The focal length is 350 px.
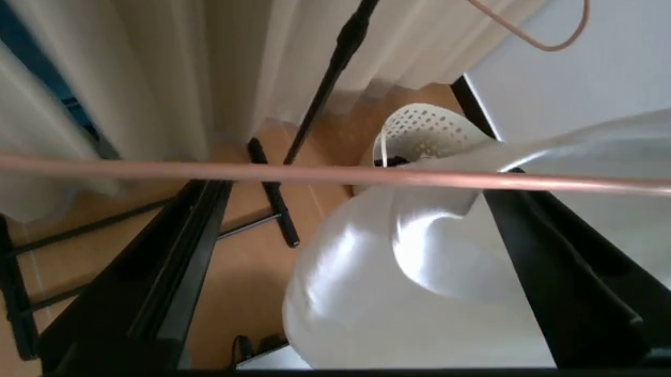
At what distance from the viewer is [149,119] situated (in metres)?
0.870

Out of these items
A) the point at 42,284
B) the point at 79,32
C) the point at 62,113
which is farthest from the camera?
the point at 42,284

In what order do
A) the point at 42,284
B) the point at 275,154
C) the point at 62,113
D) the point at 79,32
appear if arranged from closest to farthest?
the point at 79,32, the point at 62,113, the point at 42,284, the point at 275,154

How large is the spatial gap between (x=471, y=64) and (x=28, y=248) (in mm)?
1642

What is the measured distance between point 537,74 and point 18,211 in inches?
68.78

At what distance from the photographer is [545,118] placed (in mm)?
1364

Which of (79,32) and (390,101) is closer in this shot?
(79,32)

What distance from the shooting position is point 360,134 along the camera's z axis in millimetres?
1422

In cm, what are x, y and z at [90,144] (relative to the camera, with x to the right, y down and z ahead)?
(-58.3, -10.4, 80.7)

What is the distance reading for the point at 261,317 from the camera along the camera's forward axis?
1.086 m

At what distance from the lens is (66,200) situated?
102.3 cm

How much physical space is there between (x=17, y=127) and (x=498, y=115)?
1610 millimetres

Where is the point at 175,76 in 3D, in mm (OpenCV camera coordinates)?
(-334, -235, 714)

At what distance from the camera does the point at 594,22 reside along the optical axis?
1.086m

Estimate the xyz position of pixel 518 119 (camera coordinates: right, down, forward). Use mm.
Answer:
(773, -294, 1463)

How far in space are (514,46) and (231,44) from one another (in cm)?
111.0

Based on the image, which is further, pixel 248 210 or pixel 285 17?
pixel 248 210

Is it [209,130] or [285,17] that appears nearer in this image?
[285,17]

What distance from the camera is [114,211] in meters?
1.054

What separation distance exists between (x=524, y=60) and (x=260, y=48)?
1070 millimetres

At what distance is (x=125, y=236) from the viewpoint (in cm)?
104.2

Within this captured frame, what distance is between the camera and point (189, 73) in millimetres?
718

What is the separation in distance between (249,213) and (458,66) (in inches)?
39.25
